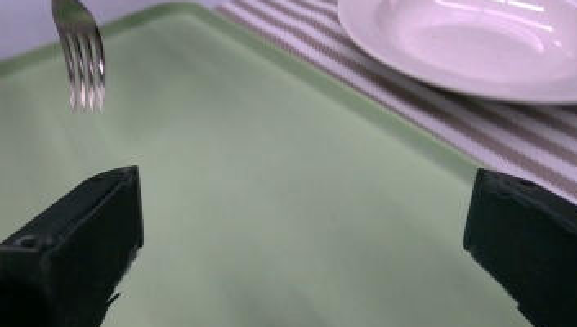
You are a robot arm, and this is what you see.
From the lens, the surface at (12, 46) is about 32 cm away.
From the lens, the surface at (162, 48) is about 30 cm away.
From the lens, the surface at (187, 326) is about 15 cm away.
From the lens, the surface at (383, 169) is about 20 cm away.
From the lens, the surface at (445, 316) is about 15 cm away.
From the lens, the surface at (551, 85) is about 22 cm away.
